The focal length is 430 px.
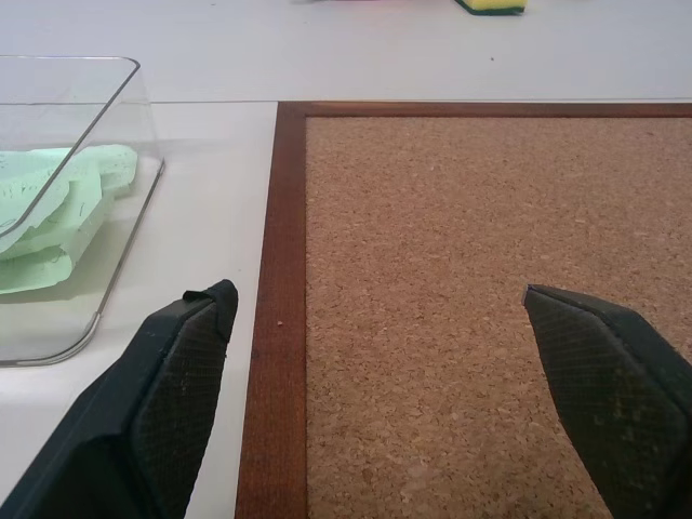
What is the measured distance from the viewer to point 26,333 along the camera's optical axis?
15.7cm

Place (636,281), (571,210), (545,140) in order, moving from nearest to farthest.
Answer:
(636,281) → (571,210) → (545,140)

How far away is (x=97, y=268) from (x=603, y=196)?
242 millimetres

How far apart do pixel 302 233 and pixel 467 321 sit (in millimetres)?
79

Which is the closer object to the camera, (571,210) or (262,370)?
(262,370)

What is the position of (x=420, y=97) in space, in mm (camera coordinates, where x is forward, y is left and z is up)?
(318, -54, 126)

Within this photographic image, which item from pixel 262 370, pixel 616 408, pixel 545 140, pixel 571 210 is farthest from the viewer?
pixel 545 140

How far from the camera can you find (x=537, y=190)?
8.39 inches

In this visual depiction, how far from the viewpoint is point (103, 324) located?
0.532ft

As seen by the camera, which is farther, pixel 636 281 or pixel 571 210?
pixel 571 210

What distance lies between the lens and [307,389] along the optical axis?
0.132 metres

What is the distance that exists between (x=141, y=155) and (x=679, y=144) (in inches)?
12.77

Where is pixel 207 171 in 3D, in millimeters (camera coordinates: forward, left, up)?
(238, 80, 53)

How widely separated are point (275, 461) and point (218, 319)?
1.88 inches

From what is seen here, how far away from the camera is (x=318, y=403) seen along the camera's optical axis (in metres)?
0.128

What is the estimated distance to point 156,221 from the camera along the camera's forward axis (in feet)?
0.677

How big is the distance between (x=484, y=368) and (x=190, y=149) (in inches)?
8.25

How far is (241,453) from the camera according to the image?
11.7 centimetres

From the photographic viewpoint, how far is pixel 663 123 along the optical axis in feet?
0.907

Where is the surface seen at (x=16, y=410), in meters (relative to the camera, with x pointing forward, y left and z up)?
(0.138, 0.109, -0.048)

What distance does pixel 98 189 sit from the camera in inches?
8.42

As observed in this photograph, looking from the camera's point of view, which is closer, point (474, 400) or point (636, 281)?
point (474, 400)

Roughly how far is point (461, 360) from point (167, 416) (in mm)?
99
